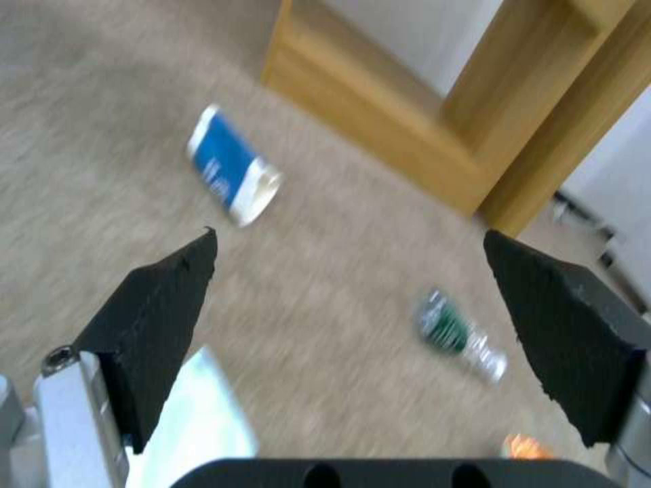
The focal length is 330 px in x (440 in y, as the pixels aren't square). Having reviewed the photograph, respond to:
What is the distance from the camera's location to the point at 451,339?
0.479 meters

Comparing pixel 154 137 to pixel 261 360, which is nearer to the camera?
pixel 261 360

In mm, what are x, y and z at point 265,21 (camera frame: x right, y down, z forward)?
(-157, -435, 859)

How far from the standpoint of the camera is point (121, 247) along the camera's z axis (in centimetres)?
33.3

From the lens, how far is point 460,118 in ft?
3.186

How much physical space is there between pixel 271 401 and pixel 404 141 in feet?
1.922

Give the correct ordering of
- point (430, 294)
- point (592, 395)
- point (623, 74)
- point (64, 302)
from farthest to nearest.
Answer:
1. point (623, 74)
2. point (430, 294)
3. point (64, 302)
4. point (592, 395)

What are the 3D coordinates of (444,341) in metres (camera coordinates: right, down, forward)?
(0.172, 0.107, 0.478)

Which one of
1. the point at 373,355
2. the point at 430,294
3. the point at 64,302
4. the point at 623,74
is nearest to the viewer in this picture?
the point at 64,302

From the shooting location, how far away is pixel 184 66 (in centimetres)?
56.0

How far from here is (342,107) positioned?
2.382ft

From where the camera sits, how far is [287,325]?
1.231ft

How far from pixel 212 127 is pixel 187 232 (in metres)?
0.116

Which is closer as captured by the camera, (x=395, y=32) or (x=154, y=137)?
(x=154, y=137)

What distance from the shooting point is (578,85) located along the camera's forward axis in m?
0.737

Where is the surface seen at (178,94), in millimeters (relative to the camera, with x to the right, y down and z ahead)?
(-229, -174, 511)

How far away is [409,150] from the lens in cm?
78.1

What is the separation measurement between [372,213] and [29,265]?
0.462 meters

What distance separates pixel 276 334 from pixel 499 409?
1.092ft

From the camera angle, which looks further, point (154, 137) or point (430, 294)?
point (430, 294)

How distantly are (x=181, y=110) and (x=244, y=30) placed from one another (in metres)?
0.348

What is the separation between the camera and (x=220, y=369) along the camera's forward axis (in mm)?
313

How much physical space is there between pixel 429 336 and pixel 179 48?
1.832 feet
